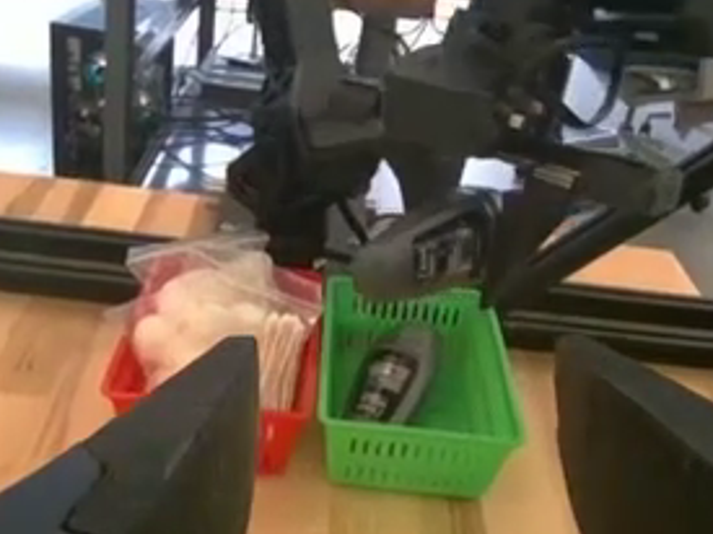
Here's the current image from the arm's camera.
> Now determine: point <506, 81> or point <364, 229>, which is farther from the camera?
Point <364, 229>
> What is the distance between the camera and point <369, 366>?
~20.4 in
> Is it point <465, 107> or point <421, 351> that's farther from the camera?
Point <421, 351>
